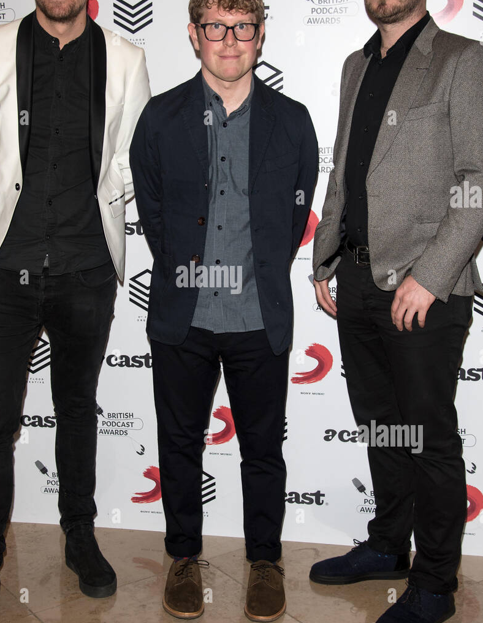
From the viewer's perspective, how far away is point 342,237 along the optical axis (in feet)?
9.36

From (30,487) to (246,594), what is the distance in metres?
1.21

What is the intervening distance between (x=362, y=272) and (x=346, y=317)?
0.20 meters

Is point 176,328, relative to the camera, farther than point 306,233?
No

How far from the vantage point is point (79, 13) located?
8.76ft

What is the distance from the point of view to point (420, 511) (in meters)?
2.68

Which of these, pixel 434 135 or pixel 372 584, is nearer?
pixel 434 135

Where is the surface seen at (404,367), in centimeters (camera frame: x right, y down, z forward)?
(56, 19, 261)

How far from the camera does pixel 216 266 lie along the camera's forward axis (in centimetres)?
262

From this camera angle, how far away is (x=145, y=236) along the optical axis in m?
2.83

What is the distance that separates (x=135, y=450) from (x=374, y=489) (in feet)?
3.58

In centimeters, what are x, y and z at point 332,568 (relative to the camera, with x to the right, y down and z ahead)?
(36, 103, 303)

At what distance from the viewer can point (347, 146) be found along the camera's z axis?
2789 millimetres

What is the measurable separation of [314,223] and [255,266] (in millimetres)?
717

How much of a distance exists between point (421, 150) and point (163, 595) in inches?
73.7

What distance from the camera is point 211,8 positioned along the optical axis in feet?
8.24

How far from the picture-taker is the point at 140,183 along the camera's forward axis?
272cm

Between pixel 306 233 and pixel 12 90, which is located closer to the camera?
pixel 12 90

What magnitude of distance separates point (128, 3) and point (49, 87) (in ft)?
2.32

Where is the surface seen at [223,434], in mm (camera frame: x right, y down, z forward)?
(-82, 551, 3369)

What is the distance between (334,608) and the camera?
2.84m
